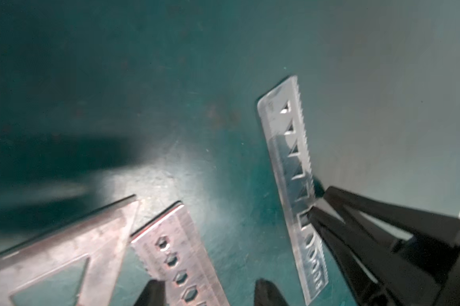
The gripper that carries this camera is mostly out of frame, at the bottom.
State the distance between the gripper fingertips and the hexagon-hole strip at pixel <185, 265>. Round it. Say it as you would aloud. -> Six centimetres
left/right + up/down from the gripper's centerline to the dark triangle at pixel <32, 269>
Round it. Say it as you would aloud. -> Seven centimetres left and zero centimetres up
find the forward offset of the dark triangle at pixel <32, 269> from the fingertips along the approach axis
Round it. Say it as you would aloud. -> One centimetre
